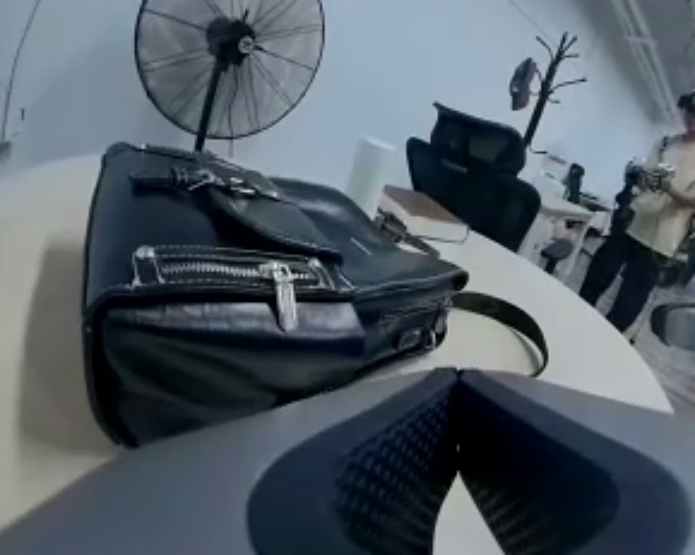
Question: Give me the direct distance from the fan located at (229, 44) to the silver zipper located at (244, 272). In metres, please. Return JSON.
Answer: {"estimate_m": 1.370}

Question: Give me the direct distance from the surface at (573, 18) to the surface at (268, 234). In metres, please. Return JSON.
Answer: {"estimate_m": 3.712}

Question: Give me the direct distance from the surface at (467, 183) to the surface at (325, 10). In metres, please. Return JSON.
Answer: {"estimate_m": 1.232}

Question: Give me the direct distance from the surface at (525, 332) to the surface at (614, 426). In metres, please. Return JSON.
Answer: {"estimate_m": 0.428}

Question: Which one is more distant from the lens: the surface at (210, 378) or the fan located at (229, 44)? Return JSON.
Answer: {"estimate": "fan located at (229, 44)"}

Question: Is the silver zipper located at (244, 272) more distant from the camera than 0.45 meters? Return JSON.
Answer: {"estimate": false}

